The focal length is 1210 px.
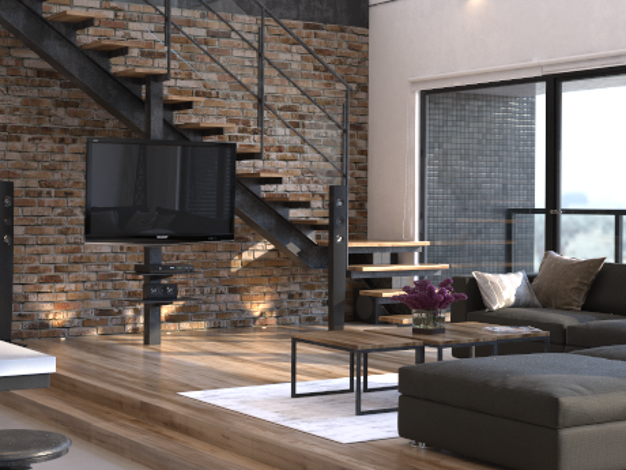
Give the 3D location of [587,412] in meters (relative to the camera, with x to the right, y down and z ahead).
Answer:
(1.04, 0.67, 4.58)

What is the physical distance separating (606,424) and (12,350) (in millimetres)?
2620

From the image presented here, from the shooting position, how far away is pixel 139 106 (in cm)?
924

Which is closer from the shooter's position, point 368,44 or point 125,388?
point 125,388

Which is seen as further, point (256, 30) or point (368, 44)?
point (368, 44)

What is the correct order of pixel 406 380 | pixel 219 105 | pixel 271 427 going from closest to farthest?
pixel 406 380 → pixel 271 427 → pixel 219 105

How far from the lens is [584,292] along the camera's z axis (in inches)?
311

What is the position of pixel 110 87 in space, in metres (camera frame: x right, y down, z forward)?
(-1.53, -1.11, 9.10)

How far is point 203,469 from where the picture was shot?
17.4 ft

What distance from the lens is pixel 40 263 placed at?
9.32 meters

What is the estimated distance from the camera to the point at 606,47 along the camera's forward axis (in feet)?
28.1

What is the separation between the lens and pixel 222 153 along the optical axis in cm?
908

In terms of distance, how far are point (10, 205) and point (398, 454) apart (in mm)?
4596

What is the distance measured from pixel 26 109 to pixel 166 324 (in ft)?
6.85

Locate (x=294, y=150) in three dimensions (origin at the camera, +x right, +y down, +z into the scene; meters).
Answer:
(-0.14, -0.66, 9.42)

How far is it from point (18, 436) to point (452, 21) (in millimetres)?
7375

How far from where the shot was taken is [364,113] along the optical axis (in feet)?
36.0

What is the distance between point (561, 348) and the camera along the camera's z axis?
727cm

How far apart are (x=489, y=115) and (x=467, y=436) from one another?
5146mm

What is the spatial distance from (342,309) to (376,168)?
6.00 feet

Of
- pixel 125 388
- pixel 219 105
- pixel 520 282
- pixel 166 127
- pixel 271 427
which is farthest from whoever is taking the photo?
pixel 219 105

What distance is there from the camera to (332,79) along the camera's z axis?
10.8 m

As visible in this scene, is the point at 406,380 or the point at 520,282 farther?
the point at 520,282
